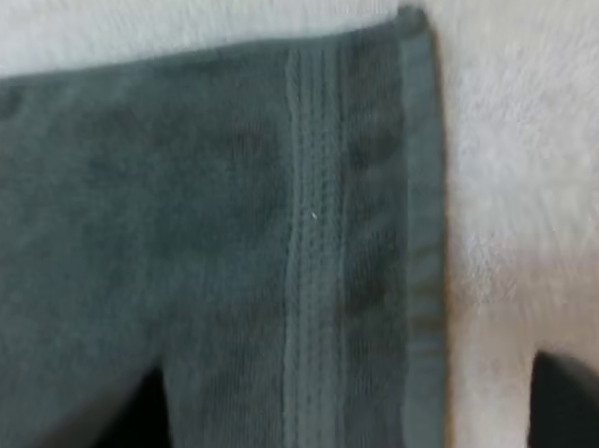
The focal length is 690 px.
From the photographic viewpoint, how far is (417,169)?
0.769 ft

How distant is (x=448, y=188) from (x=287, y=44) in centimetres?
8.4

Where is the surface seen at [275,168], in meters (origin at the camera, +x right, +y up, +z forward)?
(-0.009, 0.020, 0.250)

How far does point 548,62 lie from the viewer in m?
0.225

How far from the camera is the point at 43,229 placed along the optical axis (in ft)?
0.913

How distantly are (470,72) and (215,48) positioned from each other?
100mm

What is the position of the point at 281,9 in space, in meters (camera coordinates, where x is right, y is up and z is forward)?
(-0.007, 0.079, 0.253)

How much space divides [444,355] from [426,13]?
11.8 centimetres

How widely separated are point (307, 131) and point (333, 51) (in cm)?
3.2

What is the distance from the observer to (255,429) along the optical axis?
0.229m

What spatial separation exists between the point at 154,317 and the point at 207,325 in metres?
0.022

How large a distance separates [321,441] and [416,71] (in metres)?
0.129

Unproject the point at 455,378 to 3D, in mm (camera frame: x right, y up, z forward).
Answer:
(49, -49, 219)

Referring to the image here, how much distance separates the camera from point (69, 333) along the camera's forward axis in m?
0.261

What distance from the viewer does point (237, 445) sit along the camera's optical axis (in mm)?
230

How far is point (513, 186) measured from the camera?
224 mm

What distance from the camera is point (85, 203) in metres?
0.275

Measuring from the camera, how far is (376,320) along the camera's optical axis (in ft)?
0.749
